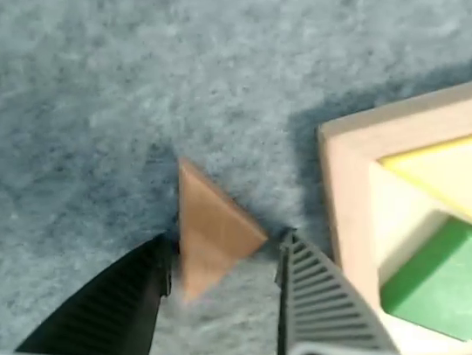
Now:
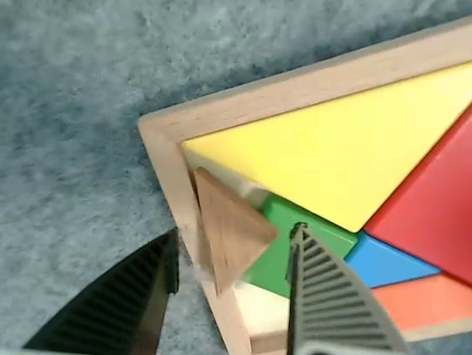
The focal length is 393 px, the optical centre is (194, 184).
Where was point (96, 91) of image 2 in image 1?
[263, 91]
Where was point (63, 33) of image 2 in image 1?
[235, 14]
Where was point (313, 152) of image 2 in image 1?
out of view
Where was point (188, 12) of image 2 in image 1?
out of view
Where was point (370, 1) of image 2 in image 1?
out of view
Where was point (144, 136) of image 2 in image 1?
[330, 152]
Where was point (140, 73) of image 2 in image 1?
[328, 68]
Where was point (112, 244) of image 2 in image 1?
[240, 277]
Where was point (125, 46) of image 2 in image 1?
[315, 33]
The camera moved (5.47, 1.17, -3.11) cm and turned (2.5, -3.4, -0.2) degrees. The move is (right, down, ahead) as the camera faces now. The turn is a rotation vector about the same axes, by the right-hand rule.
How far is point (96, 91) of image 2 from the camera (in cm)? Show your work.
Same point in image 1: (263, 91)
Lens distortion: small
Without the rotation = (263, 91) rotated by (-2.5, 3.4, 0.2) degrees = (287, 108)
Shift in x = 287 - 96 = 191 px
Pixels from centre = 287 - 194 = 93 px
Depth = (focal length * move right - pixels from centre * move ahead) / shift = (393 * 5.47 - 93 * (-3.11)) / 191 = (2149.71 - (-289.23)) / 191 = 2438.94 / 191 = 12.8 cm
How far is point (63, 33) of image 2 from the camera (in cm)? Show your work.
Same point in image 1: (235, 14)
Lens distortion: small
Without the rotation = (235, 14) rotated by (-2.5, 3.4, 0.2) degrees = (258, 33)
Shift in x = 258 - 63 = 195 px
Pixels from centre = 258 - 194 = 64 px
Depth = (focal length * move right - pixels from centre * move ahead) / shift = (393 * 5.47 - 64 * (-3.11)) / 195 = (2149.71 - (-199.04)) / 195 = 2348.75 / 195 = 12.0 cm
